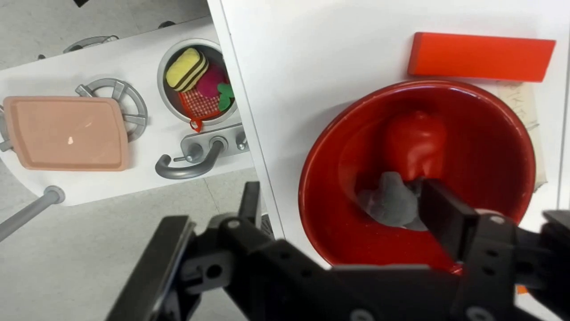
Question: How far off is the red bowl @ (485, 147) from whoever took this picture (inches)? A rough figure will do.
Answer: 9 inches.

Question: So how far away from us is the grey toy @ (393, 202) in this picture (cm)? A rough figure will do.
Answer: 24 centimeters.

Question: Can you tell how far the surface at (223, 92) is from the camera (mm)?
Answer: 638 millimeters.

